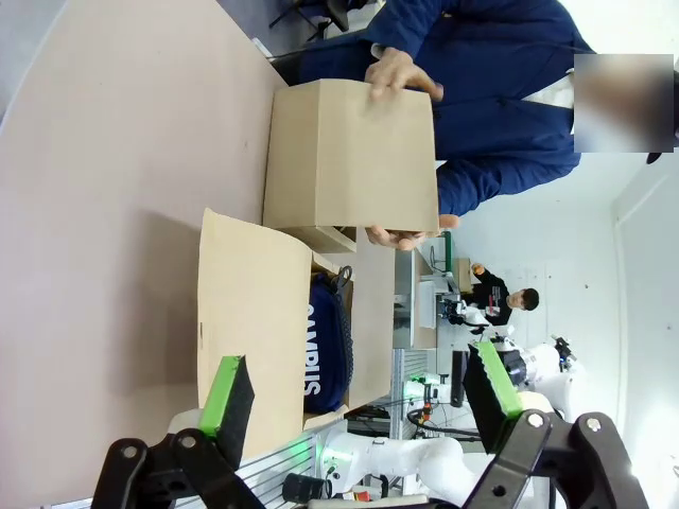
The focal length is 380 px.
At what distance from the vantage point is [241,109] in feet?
1.665

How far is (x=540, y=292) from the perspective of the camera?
3465 mm

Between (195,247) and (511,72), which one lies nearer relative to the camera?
(195,247)

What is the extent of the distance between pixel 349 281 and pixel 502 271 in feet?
11.197

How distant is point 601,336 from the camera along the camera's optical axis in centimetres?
310.8

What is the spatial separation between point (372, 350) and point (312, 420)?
1.765 feet

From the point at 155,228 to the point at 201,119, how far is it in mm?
155

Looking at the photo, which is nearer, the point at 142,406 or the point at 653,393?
the point at 142,406

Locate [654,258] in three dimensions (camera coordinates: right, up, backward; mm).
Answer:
(2848, 17, -2655)

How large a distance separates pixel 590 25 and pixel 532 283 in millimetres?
2475

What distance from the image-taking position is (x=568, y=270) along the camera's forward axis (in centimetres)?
340.4

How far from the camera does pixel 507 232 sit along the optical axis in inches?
147.05

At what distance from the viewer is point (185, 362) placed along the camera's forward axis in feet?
1.302

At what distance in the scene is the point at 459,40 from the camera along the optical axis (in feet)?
2.066

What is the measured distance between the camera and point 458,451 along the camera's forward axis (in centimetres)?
90.8

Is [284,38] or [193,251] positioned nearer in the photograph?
[193,251]

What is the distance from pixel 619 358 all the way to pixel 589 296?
0.713 m

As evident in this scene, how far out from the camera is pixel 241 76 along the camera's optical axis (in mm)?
505

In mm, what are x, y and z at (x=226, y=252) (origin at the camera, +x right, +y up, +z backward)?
(-107, 7, -357)

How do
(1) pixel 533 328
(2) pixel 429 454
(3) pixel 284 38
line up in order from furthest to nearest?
(1) pixel 533 328
(3) pixel 284 38
(2) pixel 429 454

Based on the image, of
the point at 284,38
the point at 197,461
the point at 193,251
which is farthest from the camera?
the point at 284,38

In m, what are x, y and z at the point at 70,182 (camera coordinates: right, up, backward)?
(-0.231, 0.066, -0.270)

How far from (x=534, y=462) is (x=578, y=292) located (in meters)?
3.999
